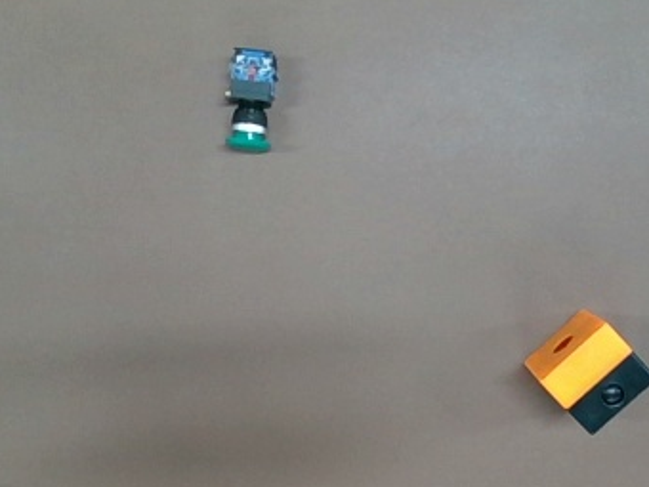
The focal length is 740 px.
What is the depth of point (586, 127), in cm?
63.2
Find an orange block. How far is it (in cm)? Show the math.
Location: (585, 350)
Edge pixels: (546, 386), (611, 327)
Span in pixels = sqrt((611 - 546)^2 + (386 - 327)^2) = 88 px
Actual span ≈ 7.0 cm
Depth = focal length * actual span / span in pixels = 740 * 7.0 / 88 = 58.9 cm
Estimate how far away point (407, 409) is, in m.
0.686
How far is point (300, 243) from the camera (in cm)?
65.7
